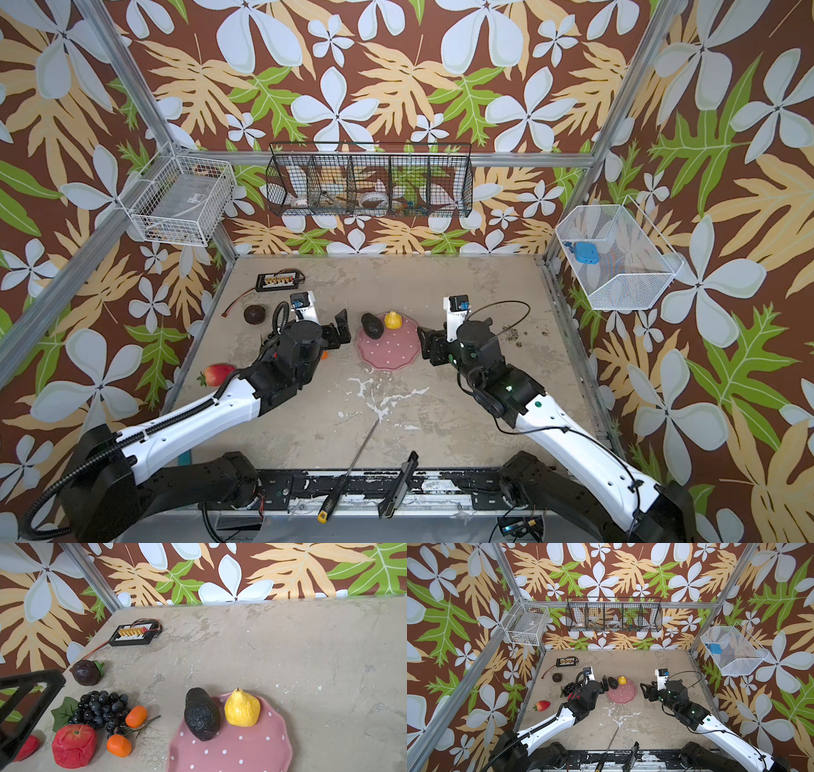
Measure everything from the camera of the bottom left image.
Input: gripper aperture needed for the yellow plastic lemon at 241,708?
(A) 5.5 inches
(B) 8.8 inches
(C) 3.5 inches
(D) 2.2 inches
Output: (D) 2.2 inches
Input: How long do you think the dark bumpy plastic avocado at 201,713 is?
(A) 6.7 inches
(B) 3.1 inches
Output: (B) 3.1 inches
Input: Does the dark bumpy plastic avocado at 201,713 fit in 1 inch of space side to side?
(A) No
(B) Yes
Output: (A) No
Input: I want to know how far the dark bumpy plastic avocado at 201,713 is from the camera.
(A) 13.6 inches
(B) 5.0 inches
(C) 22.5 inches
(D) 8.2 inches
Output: (A) 13.6 inches
